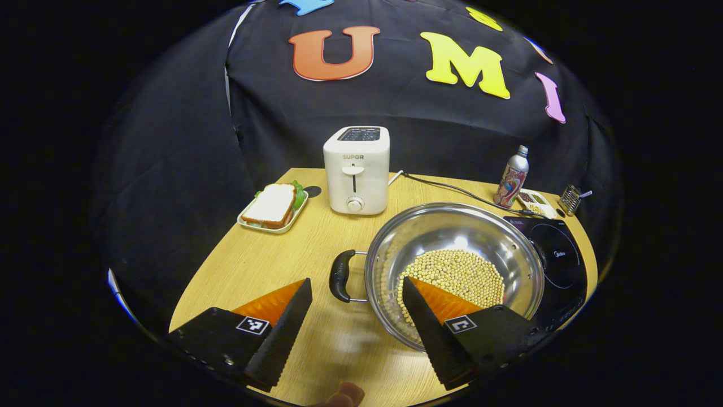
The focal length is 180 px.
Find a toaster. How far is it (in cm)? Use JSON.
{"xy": [357, 146], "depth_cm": 29.3}
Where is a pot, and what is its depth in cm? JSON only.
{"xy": [440, 225], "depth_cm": 27.7}
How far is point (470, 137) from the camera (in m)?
0.51
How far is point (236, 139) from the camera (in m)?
0.50
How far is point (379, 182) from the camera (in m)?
0.32
